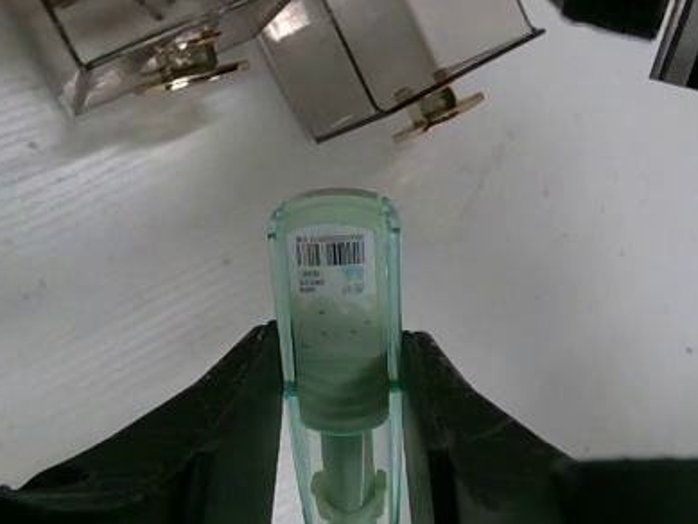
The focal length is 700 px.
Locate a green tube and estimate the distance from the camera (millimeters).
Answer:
[336,275], 135 millimeters

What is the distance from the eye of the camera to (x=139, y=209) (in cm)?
27.2

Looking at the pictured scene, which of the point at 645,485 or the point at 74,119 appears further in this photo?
the point at 74,119

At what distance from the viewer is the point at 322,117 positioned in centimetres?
30.2

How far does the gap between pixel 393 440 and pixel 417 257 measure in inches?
6.94

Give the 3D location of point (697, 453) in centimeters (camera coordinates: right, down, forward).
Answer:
(19.7, 10.8, 38.9)

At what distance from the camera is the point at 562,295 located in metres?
0.353

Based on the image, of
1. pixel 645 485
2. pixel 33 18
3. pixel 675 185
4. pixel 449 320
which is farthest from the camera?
pixel 675 185

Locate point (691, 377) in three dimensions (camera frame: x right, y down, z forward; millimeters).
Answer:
(193, 65, 389)

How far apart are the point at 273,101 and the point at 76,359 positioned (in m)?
0.129

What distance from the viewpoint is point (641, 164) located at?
0.378m

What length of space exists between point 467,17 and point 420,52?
0.109ft

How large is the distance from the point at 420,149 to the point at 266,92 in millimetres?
76

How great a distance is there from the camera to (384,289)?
0.450 feet

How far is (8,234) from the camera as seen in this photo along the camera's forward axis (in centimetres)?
25.3

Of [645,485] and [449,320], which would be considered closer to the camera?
[645,485]

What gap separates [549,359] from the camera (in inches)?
13.74

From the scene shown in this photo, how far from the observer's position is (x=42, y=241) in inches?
10.14
